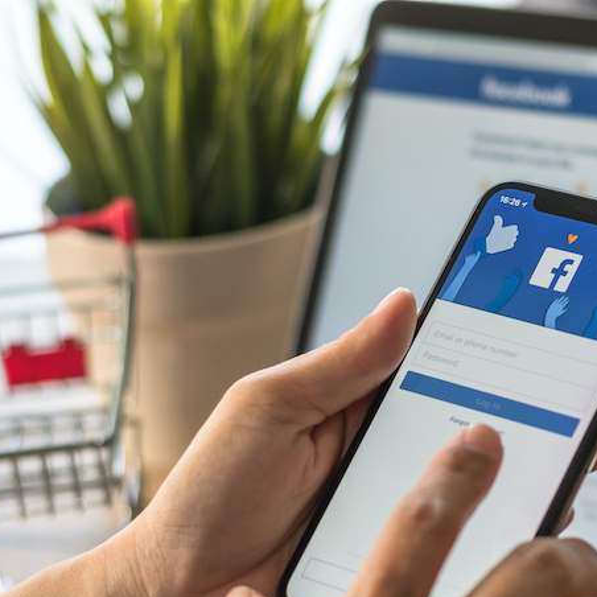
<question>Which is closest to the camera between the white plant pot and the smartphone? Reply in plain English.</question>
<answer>Between the white plant pot and the smartphone, the lens is nearest to the smartphone.</answer>
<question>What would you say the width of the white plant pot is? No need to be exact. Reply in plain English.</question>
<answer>The physical width of the white plant pot comes out to 10 cm.</answer>
